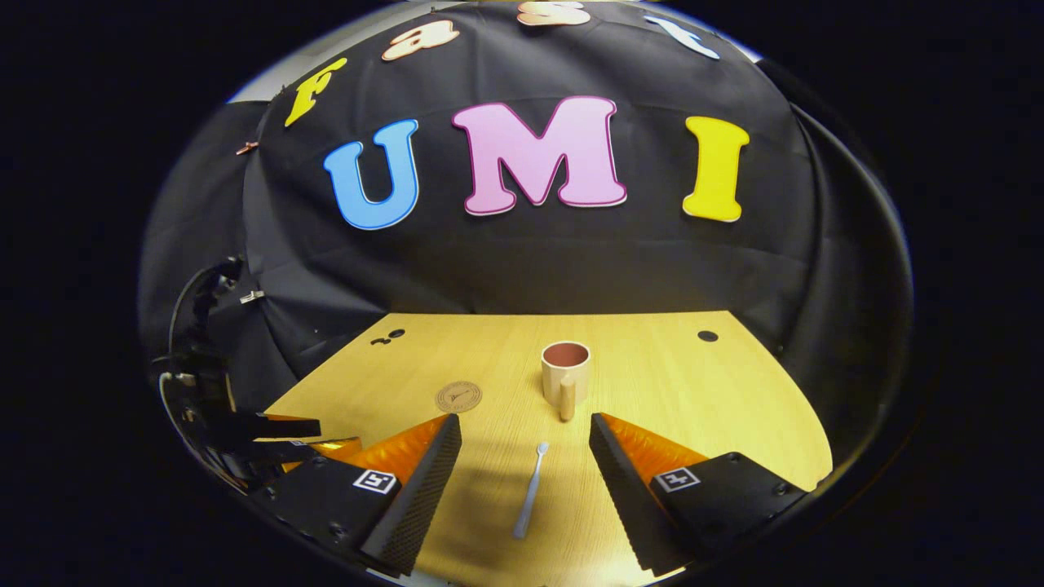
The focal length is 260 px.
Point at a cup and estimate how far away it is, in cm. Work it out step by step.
Location: (564, 372)
Edge pixels: (542, 381), (586, 381)
Apparent size = 586 − 542 = 44 px
True size ≈ 6.6 cm
Depth = focal length × true size / apparent size = 260 × 6.6 / 44 = 39.0 cm
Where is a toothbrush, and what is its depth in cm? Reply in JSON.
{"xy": [533, 488], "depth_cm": 24.7}
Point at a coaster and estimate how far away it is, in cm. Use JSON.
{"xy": [459, 396], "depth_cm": 44.2}
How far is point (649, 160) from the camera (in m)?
0.43
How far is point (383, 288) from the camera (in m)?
0.74
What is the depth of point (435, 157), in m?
0.47
